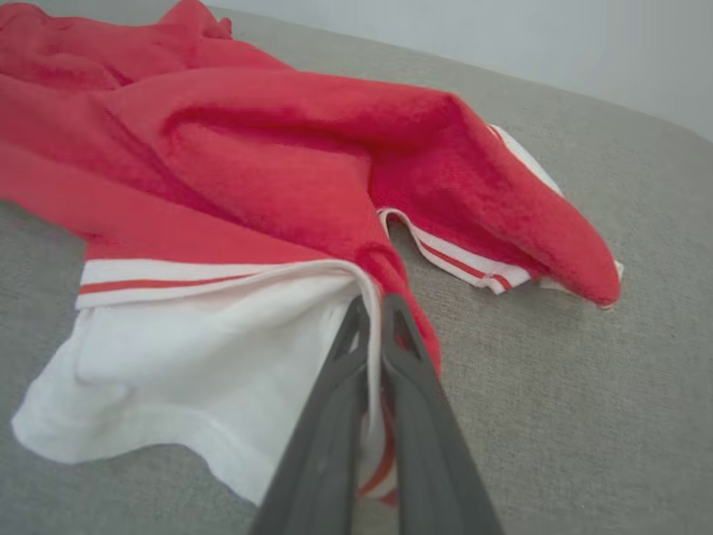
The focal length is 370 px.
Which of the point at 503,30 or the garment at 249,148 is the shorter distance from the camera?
garment at 249,148
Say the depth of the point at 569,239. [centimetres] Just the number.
15.0
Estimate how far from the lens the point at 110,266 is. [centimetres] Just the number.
15.5
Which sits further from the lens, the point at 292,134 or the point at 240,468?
point at 292,134
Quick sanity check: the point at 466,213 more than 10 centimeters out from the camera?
yes
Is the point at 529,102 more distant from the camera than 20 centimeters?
yes
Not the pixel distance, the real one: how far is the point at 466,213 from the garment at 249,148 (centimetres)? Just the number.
10.5
